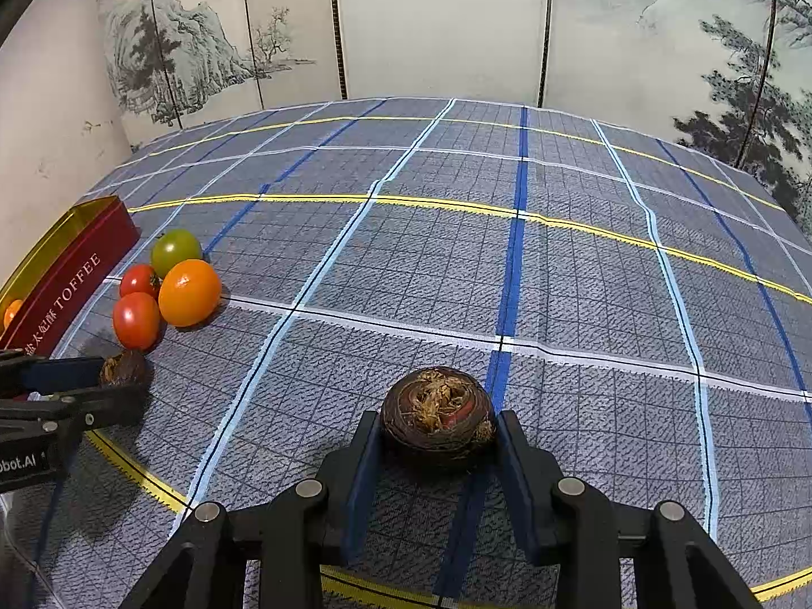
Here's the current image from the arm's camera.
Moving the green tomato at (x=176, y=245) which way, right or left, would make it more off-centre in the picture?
left
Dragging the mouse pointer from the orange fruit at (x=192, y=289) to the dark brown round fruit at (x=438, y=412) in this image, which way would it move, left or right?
right
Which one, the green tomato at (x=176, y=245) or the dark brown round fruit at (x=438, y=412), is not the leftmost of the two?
the dark brown round fruit
